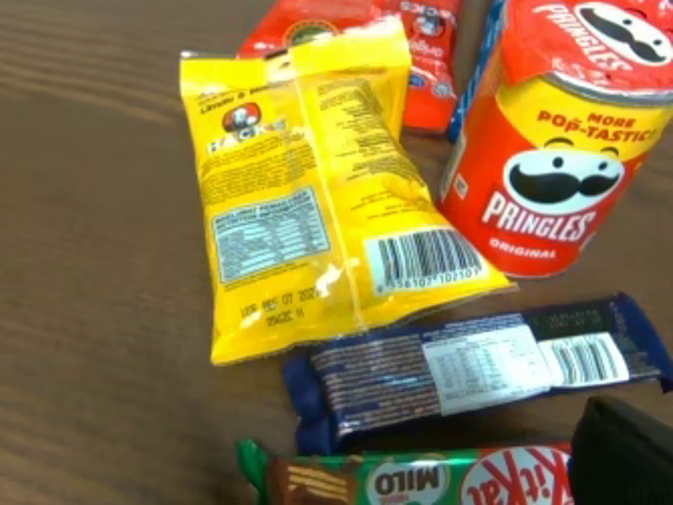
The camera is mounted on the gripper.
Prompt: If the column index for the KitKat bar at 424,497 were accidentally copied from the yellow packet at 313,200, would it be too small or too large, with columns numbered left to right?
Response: too small

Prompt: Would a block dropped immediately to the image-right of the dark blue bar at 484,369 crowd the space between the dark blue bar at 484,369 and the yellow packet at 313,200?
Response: no

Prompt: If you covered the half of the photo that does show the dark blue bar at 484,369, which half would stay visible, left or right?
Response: left

